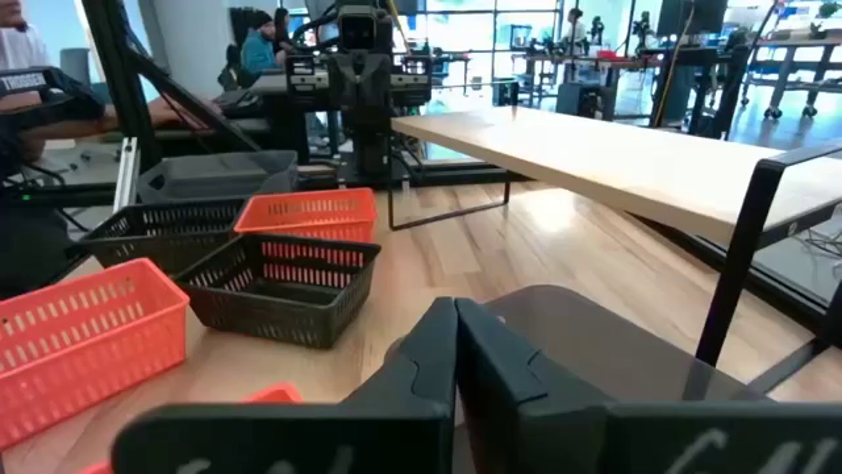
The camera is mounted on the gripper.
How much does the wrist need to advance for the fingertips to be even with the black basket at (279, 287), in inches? 12 in
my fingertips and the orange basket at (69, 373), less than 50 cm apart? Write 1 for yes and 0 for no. 1
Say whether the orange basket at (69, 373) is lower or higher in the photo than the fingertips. lower
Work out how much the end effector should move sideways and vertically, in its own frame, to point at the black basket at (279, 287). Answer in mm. left by 158 mm and down by 150 mm
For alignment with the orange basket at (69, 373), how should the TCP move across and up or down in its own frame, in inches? left by 10 in and down by 5 in
